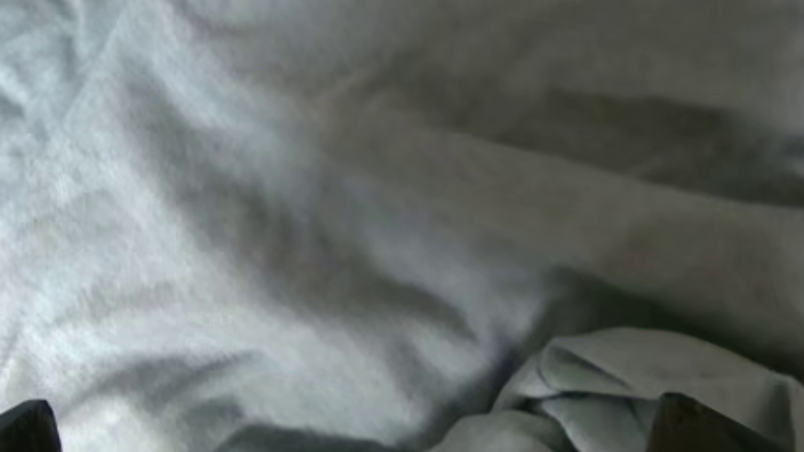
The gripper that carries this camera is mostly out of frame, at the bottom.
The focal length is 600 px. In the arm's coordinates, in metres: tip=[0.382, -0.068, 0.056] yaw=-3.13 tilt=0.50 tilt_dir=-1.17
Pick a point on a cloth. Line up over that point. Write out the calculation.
Cloth: at (236, 156)
Spot straight below the gripper: (399, 367)
Offset right in the image ≈ -0.046 m
Offset up in the image ≈ 0.057 m
Image right, in the arm's axes = (cos(yaw), sin(yaw)) = (cos(-3.13), sin(-3.13)) = (-1.000, -0.012)
Image up, in the arm's axes = (-sin(yaw), cos(yaw)) = (0.012, -1.000)
Move = offset right × image right + offset up × image up = -0.046 × (-1.000, -0.012) + 0.057 × (0.012, -1.000) = (0.047, -0.056) m
New position = tip + move = (0.382, -0.068) + (0.047, -0.056) = (0.429, -0.124) m
Distance to move = √(0.047² + (-0.056)²) = 0.073 m
Lined up before moving (within 0.02 m)? 0.073 ≥ 0.02, so no
